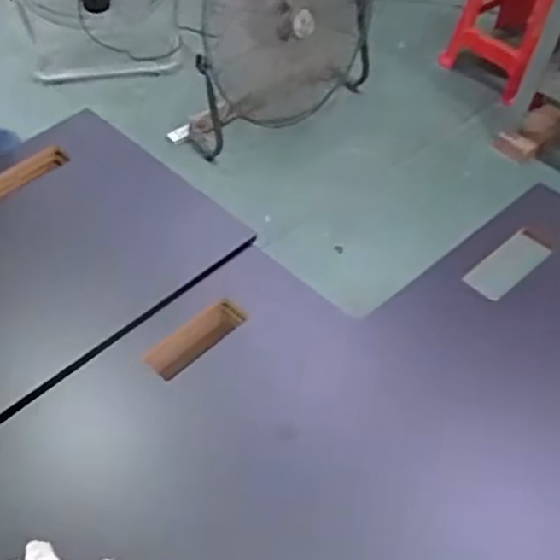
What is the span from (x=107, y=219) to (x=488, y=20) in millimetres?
2046

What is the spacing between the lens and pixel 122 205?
1.013m

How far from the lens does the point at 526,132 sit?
7.333 ft

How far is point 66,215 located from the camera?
38.27 inches

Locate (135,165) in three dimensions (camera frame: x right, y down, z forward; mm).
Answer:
(-220, -172, 1016)

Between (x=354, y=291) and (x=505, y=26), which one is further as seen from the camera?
(x=505, y=26)

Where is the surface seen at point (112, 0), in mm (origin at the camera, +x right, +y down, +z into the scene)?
(-641, -1050, 2594)

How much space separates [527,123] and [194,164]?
3.417 feet

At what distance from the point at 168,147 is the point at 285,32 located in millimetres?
516

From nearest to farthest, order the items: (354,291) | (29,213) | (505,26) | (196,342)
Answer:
(196,342)
(29,213)
(354,291)
(505,26)

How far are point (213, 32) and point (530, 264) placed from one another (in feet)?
6.886

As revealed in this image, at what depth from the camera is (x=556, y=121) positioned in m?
2.269

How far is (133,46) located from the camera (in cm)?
277.0

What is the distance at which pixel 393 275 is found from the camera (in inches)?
81.26

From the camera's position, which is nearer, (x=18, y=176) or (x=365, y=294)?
(x=18, y=176)

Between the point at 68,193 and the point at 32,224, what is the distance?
0.076 m

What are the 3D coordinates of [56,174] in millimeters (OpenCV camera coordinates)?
(-330, -155, 981)

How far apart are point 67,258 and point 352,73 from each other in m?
1.772

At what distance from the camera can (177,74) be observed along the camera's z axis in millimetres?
2792

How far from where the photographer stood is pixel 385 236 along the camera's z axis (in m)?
2.120

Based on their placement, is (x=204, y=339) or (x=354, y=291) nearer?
(x=204, y=339)

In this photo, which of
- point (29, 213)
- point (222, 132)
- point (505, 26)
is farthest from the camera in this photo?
point (505, 26)

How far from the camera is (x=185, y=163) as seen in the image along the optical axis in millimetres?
2266
